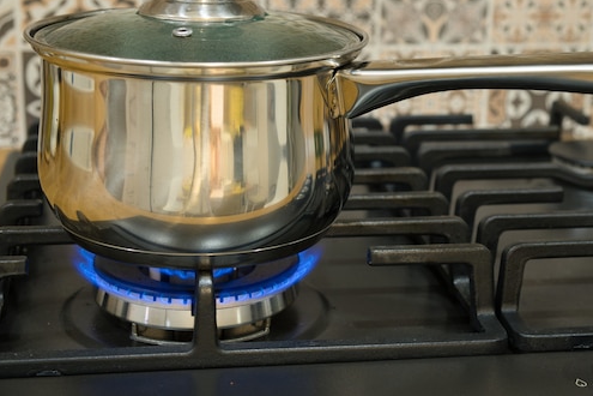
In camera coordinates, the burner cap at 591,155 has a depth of 103.1 cm.
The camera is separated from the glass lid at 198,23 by 71.9 cm.
